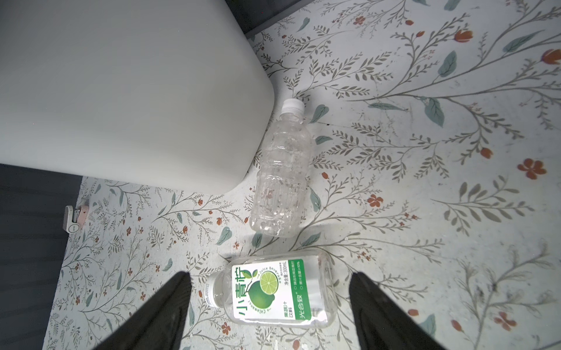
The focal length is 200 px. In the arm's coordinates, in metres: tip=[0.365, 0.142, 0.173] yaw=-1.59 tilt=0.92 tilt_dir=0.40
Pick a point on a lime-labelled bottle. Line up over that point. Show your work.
Lime-labelled bottle: at (273, 289)
Spot straight below the gripper: (328, 262)
Gap right in the image ≈ -0.059 m
Gap up in the image ≈ -0.026 m
Image right, in the arm's axes = (cos(yaw), sin(yaw)) = (cos(-1.59), sin(-1.59)) = (-0.019, -1.000)
Image up, in the arm's axes = (-sin(yaw), cos(yaw)) = (1.000, -0.019)
Move = gap right · image right + gap up · image up = -0.059 · (-0.019, -1.000) + (-0.026) · (1.000, -0.019) = (-0.025, 0.059) m
New position = tip + move = (0.365, 0.142) + (-0.025, 0.059) = (0.340, 0.201) m
Distance to move = √((-0.025)² + 0.059²) = 0.064 m
Lined up already (within 0.02 m)? 0.064 ≥ 0.02, so no
